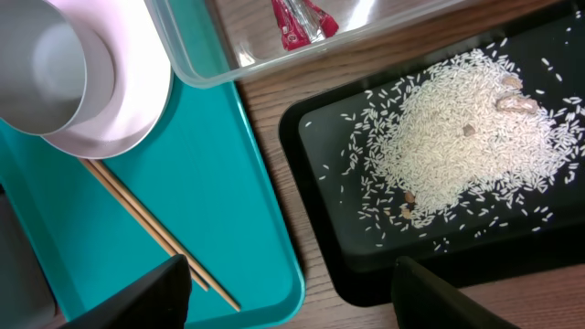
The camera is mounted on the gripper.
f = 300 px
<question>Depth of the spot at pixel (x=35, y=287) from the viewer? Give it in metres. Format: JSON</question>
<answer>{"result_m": 0.358}</answer>
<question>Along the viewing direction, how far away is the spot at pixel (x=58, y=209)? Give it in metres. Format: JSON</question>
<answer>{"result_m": 0.346}</answer>
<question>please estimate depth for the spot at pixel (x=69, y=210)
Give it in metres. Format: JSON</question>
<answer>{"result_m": 0.344}</answer>
